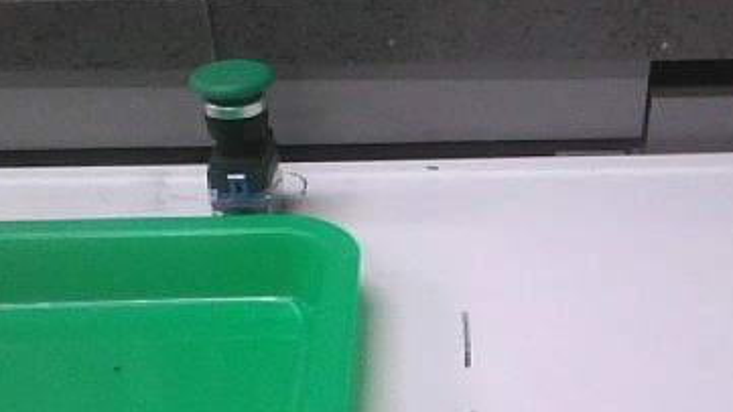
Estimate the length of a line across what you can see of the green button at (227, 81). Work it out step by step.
Real size ≈ 3.6 cm
Opposite edges: (189, 81), (271, 81)
Size in pixels = 271 - 189 = 82 px
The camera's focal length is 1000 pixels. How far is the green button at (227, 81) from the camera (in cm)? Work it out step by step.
Depth = focal length · real size / size in pixels = 1000 · 3.6 / 82 = 43.9 cm
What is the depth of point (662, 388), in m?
0.374
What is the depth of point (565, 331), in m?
0.407
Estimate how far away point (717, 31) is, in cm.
50.0
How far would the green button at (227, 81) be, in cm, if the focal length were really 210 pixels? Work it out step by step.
Depth = focal length · real size / size in pixels = 210 · 3.6 / 82 = 9.2 cm
